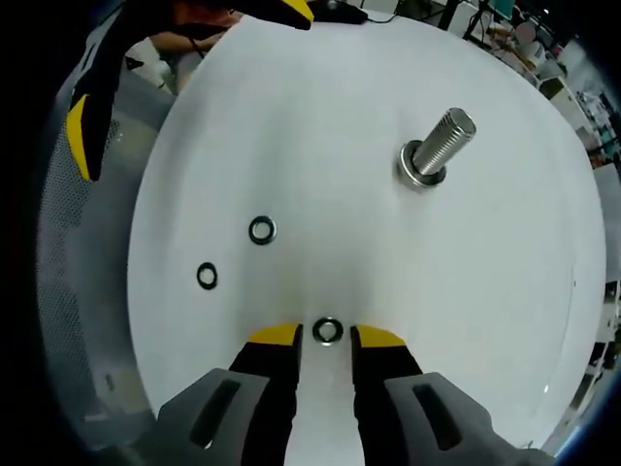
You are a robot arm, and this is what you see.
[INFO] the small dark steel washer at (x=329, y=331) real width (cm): 1.9
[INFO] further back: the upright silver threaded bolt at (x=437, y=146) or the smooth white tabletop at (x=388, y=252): smooth white tabletop
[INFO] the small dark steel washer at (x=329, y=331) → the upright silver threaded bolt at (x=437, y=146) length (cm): 12.7
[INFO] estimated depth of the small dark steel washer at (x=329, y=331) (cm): 12.1
